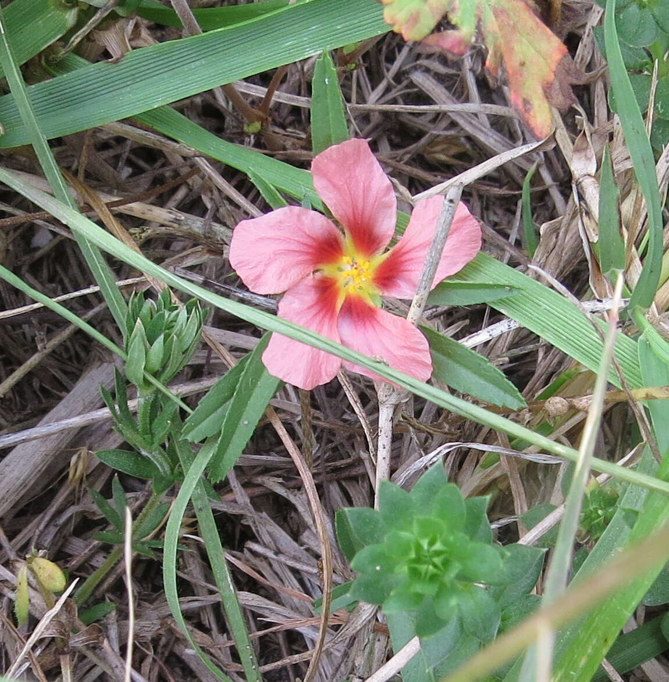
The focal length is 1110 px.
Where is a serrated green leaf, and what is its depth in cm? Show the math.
Location: (244, 412)
Endpoints: (216, 482), (269, 334)
Size in pixels = √((269 - 216)² + (482 - 334)²) = 157 px
True size ≈ 1.6 cm
Depth = focal length × true size / size in pixels = 1110 × 1.6 / 157 = 11.3 cm
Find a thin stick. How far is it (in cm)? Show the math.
Location: (412, 317)
Endpoints: (373, 505), (455, 183)
Size in pixels = √((455 - 373)² + (505 - 183)²) = 332 px
True size ≈ 3.3 cm
Depth = focal length × true size / size in pixels = 1110 × 3.3 / 332 = 11.0 cm
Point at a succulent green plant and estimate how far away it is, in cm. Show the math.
Location: (436, 563)
Endpoints: (340, 510), (526, 613)
Size in pixels = √((526 - 340)² + (613 - 510)²) = 213 px
True size ≈ 1.9 cm
Depth = focal length × true size / size in pixels = 1110 × 1.9 / 213 = 9.9 cm
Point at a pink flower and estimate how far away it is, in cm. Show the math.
Location: (347, 266)
Endpoints: (287, 381), (389, 181)
Size in pixels = √((389 - 287)² + (381 - 181)²) = 225 px
True size ≈ 2.3 cm
Depth = focal length × true size / size in pixels = 1110 × 2.3 / 225 = 11.3 cm
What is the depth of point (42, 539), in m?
0.132
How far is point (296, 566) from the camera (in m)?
0.133
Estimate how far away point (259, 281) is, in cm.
11.4
